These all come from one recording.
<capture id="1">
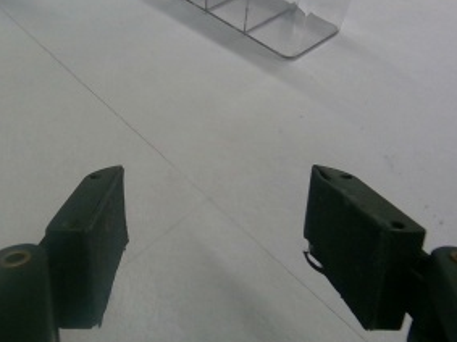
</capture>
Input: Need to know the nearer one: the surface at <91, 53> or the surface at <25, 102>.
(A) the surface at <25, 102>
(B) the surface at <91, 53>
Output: A
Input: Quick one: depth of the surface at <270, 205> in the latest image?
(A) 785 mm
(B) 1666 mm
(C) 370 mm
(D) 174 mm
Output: D
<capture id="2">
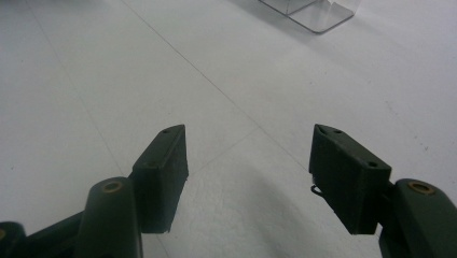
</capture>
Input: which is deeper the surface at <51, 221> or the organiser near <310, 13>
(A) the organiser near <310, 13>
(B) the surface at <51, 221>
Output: A
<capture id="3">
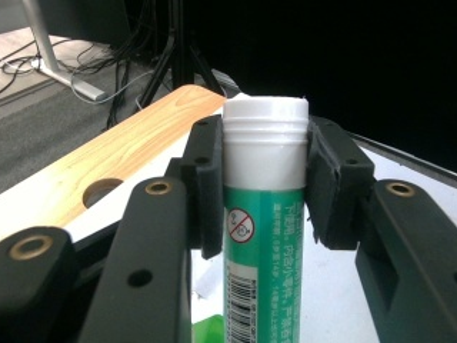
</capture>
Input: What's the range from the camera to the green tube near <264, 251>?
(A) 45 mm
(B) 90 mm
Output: B
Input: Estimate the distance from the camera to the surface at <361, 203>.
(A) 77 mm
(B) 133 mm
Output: A
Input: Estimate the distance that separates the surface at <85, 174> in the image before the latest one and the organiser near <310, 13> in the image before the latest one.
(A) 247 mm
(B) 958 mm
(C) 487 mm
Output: A
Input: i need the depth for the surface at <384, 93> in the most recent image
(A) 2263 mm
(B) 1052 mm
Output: B
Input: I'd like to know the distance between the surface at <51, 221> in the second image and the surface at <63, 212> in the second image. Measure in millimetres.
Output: 7 mm.
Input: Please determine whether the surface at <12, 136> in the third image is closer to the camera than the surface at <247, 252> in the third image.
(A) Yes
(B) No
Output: B
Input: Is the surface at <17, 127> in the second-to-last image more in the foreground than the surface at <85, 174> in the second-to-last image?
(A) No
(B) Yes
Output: A
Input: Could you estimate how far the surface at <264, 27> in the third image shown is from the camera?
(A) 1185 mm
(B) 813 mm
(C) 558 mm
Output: A
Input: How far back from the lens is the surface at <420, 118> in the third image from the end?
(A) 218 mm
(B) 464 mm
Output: A
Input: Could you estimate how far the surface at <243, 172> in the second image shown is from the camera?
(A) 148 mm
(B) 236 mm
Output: A
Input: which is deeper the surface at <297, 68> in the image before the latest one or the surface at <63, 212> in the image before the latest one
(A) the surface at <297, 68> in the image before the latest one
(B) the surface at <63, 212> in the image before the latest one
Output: A
